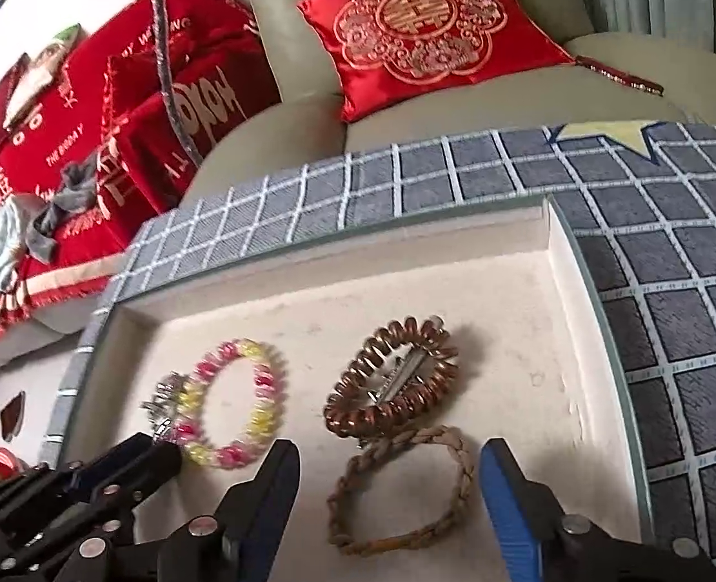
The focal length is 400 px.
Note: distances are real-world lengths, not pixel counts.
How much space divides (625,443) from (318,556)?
120 mm

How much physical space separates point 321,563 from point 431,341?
0.10 meters

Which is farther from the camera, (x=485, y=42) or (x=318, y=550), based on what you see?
(x=485, y=42)

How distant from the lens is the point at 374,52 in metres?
0.60

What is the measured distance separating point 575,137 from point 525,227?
135 mm

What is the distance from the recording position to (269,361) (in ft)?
0.66

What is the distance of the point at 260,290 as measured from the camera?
231mm

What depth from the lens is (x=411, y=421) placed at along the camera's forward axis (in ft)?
0.50

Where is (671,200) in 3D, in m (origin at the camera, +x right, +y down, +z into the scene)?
(0.187, -0.064, 0.182)

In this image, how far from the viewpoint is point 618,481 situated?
0.319 ft

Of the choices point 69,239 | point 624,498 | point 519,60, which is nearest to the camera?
point 624,498

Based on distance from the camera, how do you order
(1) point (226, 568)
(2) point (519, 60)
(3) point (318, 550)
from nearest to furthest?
(1) point (226, 568) < (3) point (318, 550) < (2) point (519, 60)

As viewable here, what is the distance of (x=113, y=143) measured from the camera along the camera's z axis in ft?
2.11

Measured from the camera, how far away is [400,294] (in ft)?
0.66

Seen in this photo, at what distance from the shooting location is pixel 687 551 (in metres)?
0.05

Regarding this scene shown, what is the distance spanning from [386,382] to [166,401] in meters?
0.13

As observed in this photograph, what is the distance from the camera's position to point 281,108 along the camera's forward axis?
2.255 feet

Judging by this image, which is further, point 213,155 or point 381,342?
point 213,155

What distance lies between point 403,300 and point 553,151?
161 millimetres

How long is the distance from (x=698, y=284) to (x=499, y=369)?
0.12 meters

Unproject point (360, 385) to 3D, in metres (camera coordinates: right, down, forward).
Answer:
(0.001, 0.040, 0.164)

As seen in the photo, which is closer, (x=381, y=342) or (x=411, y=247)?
(x=381, y=342)

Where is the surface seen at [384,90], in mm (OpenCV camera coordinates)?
(37, -338, 605)
